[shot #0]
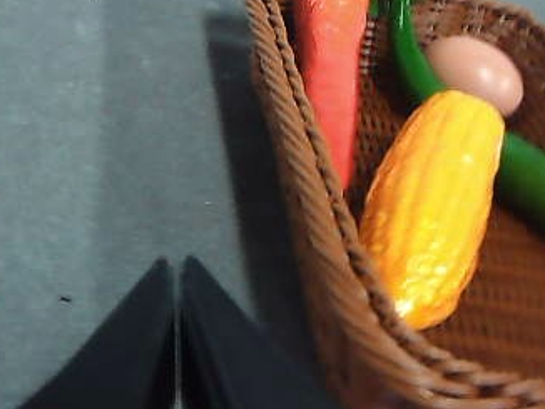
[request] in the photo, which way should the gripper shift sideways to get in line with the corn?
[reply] Right
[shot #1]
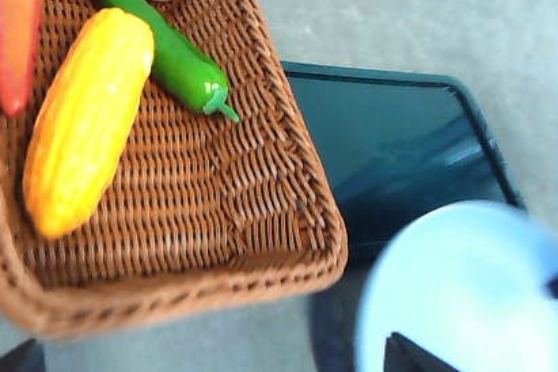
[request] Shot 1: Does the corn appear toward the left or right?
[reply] Left
